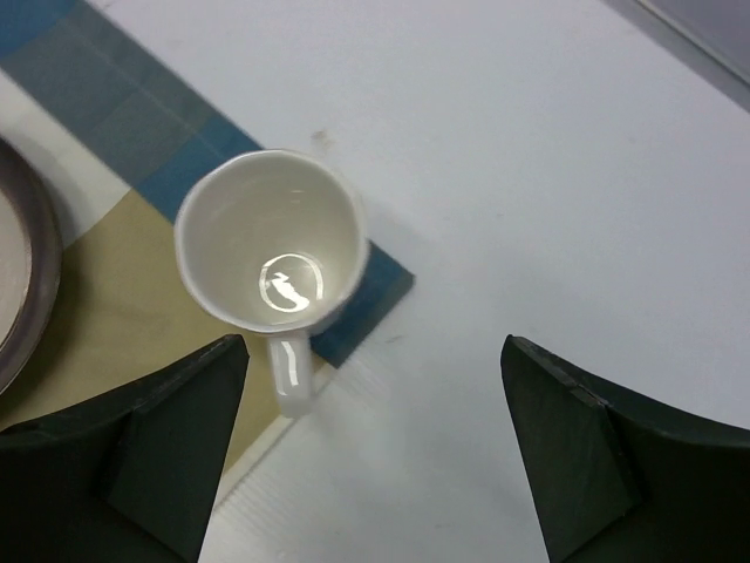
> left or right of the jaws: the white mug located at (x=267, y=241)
left
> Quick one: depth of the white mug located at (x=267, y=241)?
269 mm
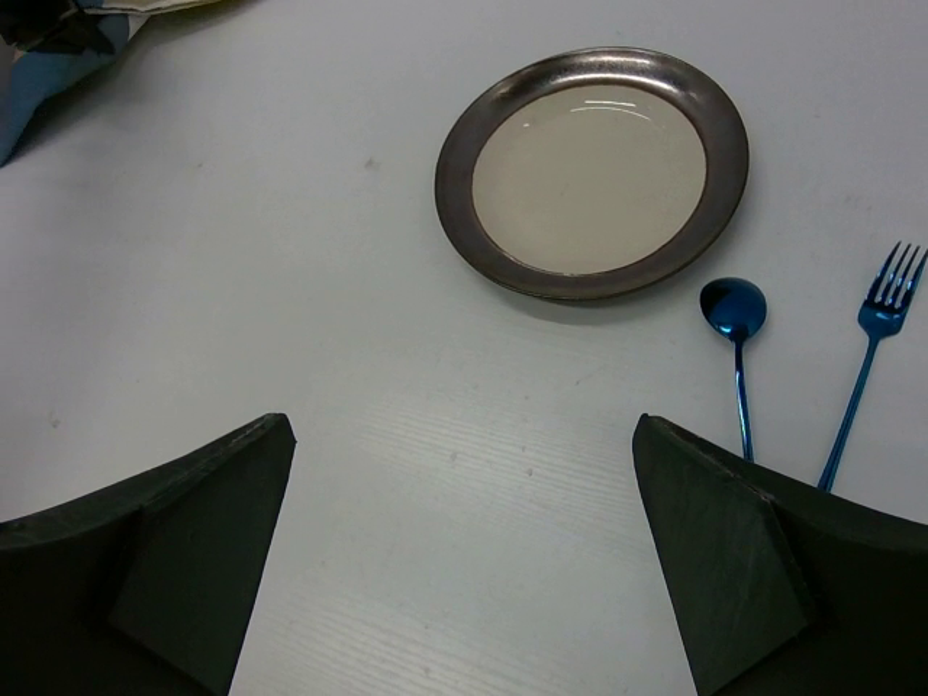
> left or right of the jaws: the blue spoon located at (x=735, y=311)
right
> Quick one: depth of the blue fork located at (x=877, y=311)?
348 mm
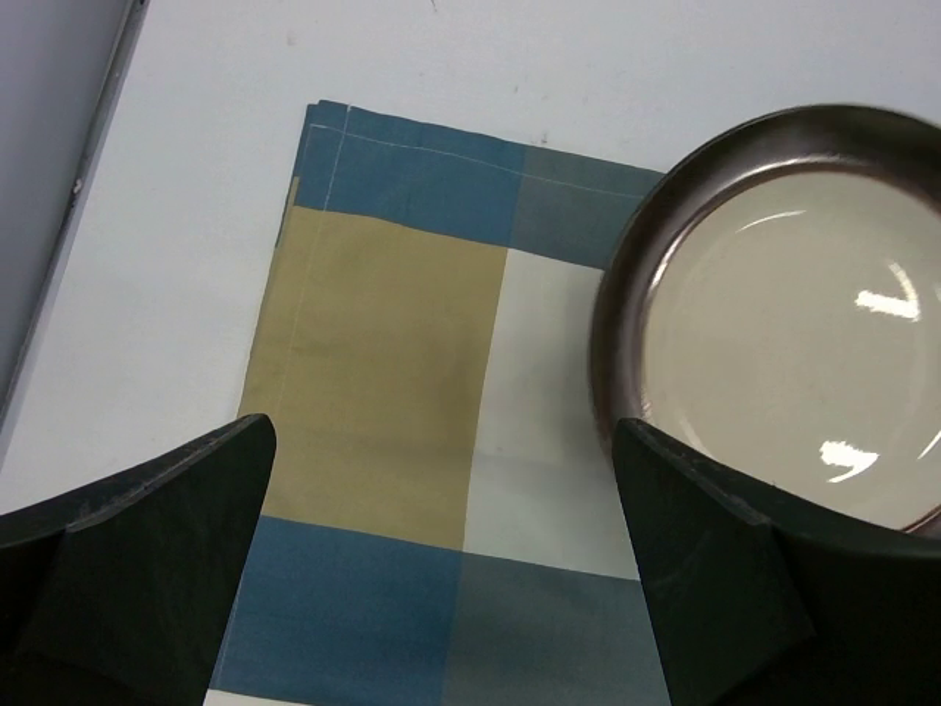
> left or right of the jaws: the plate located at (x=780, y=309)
right
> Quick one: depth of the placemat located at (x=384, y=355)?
357 mm
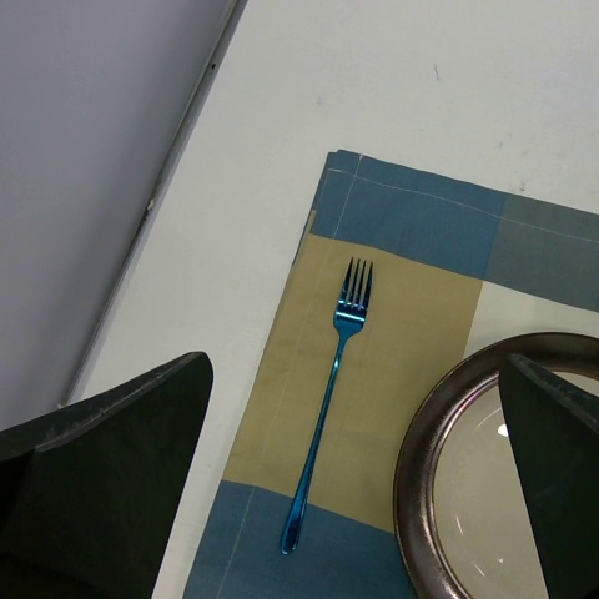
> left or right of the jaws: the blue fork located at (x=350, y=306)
left
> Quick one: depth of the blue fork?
371 mm
